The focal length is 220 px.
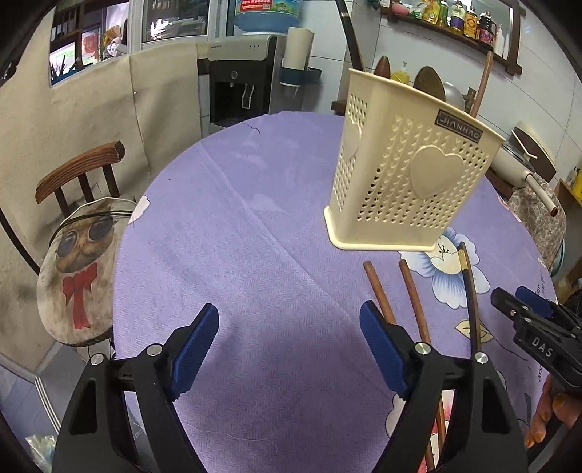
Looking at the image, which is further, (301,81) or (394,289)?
(301,81)

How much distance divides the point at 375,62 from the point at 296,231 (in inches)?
48.05

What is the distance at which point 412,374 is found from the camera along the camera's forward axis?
0.061m

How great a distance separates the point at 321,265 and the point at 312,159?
194 mm

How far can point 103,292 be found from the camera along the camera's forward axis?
24.9cm

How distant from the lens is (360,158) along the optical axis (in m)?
0.145

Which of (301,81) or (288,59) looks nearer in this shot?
(288,59)

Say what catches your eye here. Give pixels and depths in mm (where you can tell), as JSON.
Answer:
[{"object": "purple floral tablecloth", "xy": [255, 255], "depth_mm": 195}, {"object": "cream perforated utensil holder", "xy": [407, 175], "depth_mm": 149}, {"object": "water dispenser", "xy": [240, 84]}, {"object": "cat cushion", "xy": [76, 255]}]

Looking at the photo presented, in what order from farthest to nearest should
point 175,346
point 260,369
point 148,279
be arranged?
point 148,279 > point 260,369 > point 175,346

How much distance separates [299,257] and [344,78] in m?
0.904

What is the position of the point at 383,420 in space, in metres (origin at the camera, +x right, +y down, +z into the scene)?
(0.064, 0.122, 0.109)

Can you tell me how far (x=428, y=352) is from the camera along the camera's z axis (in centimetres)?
6.6

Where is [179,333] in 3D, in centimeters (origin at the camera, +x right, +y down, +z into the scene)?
(-4.7, 3.7, 8.1)

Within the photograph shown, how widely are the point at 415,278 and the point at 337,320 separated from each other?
9.8cm

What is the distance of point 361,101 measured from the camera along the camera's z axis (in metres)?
0.128

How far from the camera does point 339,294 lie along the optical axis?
17.7cm

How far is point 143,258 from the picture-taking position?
178mm

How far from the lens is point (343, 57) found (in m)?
0.634
